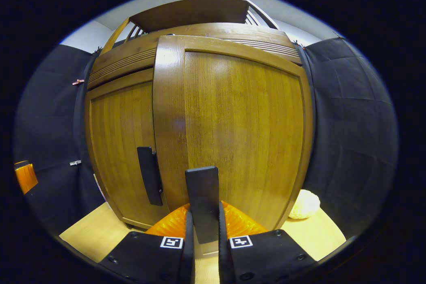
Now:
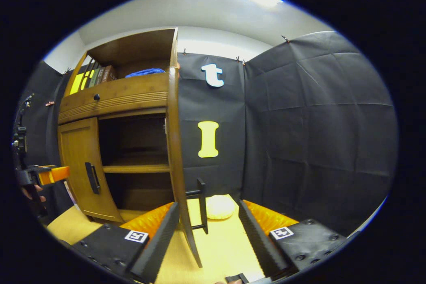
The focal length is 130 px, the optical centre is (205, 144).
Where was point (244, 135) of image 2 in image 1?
[315, 122]
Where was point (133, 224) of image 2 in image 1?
on the gripper
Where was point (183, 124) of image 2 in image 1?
hidden
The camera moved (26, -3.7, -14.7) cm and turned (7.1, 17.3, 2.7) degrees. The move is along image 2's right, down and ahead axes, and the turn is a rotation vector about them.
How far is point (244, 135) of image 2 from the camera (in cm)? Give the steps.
Match in image 1: (315, 122)
Lens distortion: too large to triangulate
Depth by eye ≈ 119.2 cm
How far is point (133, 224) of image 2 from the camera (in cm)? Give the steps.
Match in image 1: it moves with the camera, so can't triangulate
Depth by eye ≈ 7.8 cm
